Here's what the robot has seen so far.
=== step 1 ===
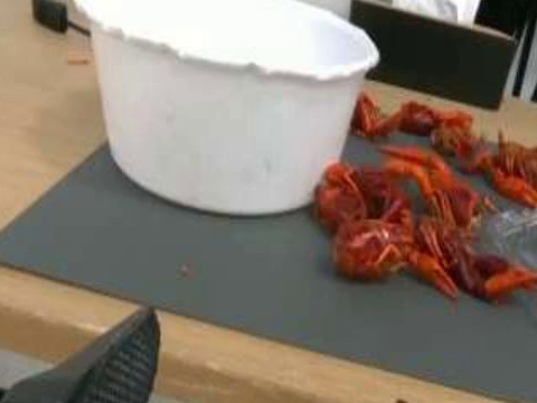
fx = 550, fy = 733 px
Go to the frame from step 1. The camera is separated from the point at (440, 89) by 75.3 centimetres.
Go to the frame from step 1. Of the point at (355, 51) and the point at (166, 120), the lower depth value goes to the point at (166, 120).
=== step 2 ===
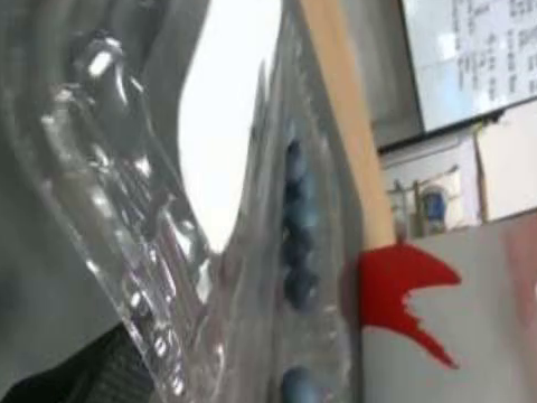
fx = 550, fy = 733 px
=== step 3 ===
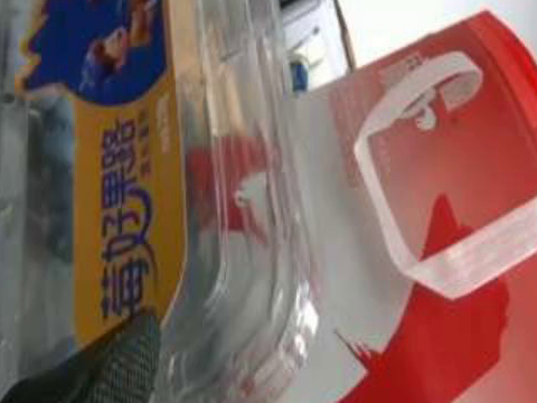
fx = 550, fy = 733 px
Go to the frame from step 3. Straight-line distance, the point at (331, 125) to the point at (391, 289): 13.3 centimetres.
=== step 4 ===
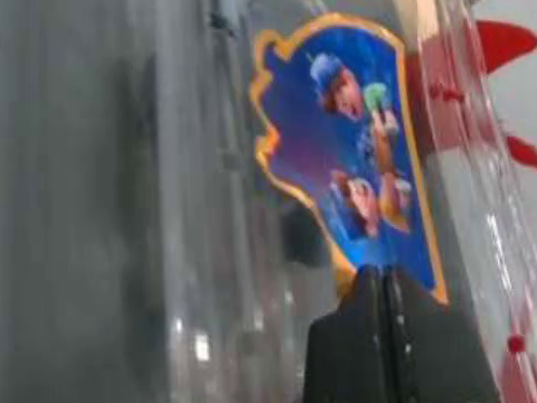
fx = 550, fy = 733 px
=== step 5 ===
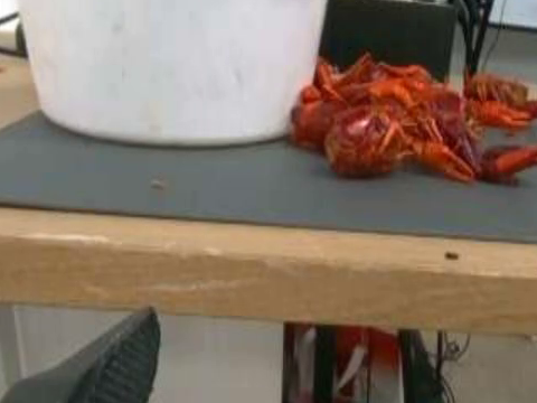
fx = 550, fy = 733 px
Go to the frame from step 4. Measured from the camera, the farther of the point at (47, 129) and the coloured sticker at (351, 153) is the coloured sticker at (351, 153).
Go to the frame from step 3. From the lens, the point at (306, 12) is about 318.2 centimetres away.
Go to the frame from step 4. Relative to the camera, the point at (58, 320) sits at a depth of 11.2 centimetres.
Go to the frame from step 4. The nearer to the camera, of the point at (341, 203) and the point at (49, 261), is the point at (49, 261).
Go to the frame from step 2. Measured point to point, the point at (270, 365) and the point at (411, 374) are 23.0 centimetres apart.
